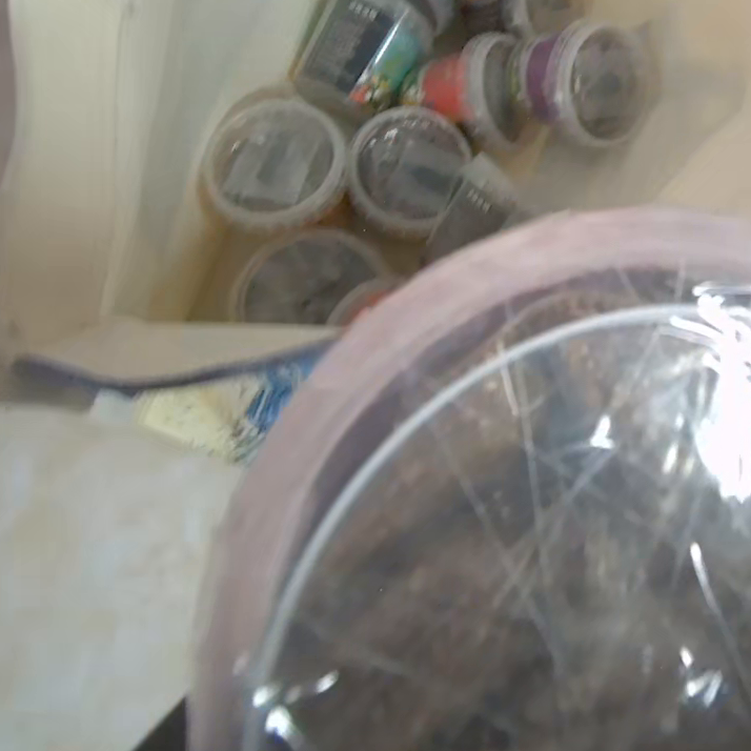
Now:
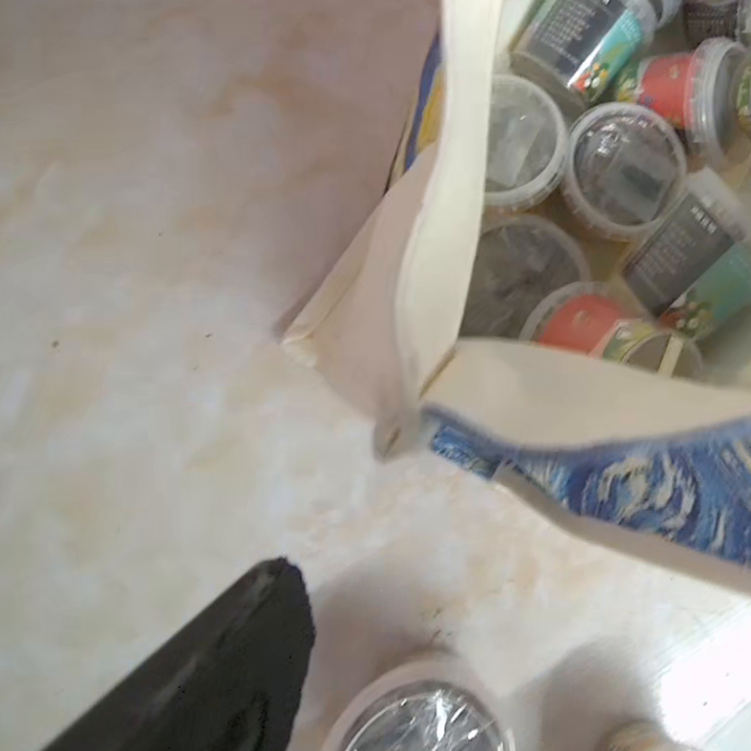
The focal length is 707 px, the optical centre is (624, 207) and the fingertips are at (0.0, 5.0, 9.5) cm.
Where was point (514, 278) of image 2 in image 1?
[311, 289]
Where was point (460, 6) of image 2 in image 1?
[39, 33]
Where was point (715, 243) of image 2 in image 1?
[492, 219]
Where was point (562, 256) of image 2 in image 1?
[357, 260]
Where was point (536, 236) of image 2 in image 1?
[330, 247]
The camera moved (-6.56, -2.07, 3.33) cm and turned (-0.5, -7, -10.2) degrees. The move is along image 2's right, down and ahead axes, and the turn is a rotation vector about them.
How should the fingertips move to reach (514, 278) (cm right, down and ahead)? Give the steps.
Match in image 1: (311, 289)
Lens distortion: small
Without the rotation = (311, 289) rotated by (0.5, 7, 10.2) degrees = (401, 233)
Disparity in x = 401 − 514 = -113 px
Pixels from centre = 401 − 624 = -223 px
Depth = (focal length × move right − pixels from centre × move ahead) ÷ disparity = (707 × (-6.56) − (-223) × 3.33) ÷ (-113) = (-4637.92 − (-742.59)) ÷ (-113) = -3895.33 ÷ (-113) = 34.5 cm
Right of the camera ≈ -5.4 cm
Down from the camera ≈ 3.2 cm
Offset = (right, down, depth) − fingertips = (-5.4, 3.2, 34.5) − (0.0, 5.0, 9.5) = (-5.4, -1.8, 25.0) cm
Would the fingertips close on that exact spot? no
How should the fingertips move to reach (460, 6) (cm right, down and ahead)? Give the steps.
Match in image 1: (39, 33)
Lens distortion: small
Without the rotation = (39, 33) rotated by (0.5, 7, 10.2) degrees = (206, -44)
Disparity in x = 206 − 460 = -254 px
Pixels from centre = 206 − 624 = -418 px
Depth = (focal length × move right − pixels from centre × move ahead) ÷ disparity = (707 × (-6.56) − (-418) × 3.33) ÷ (-254) = (-4637.92 − (-1391.94)) ÷ (-254) = -3245.98 ÷ (-254) = 12.8 cm
Right of the camera ≈ -3.0 cm
Down from the camera ≈ -3.4 cm
Offset = (right, down, depth) − fingertips = (-3.0, -3.4, 12.8) − (0.0, 5.0, 9.5) = (-3.0, -8.4, 3.3) cm
Would the fingertips close on that exact spot? no
